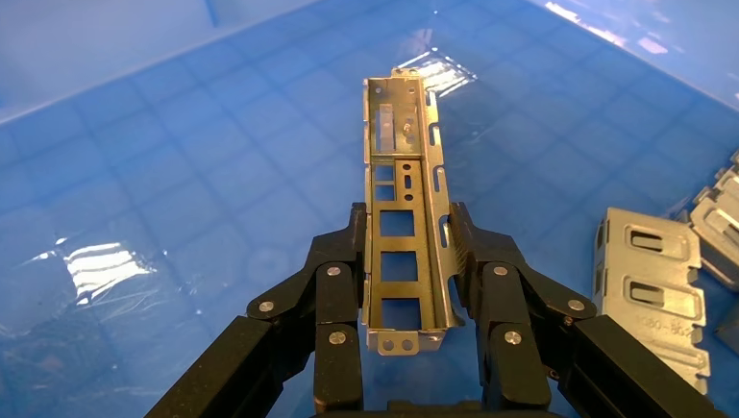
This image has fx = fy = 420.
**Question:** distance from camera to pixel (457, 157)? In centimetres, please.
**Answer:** 21.8 cm

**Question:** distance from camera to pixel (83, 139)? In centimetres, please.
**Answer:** 23.1 cm

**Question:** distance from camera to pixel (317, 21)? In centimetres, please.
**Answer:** 29.2 cm

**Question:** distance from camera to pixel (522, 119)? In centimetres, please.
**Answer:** 23.2 cm

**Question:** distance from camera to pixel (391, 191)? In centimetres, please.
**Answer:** 19.4 cm

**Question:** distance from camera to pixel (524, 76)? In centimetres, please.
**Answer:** 25.4 cm

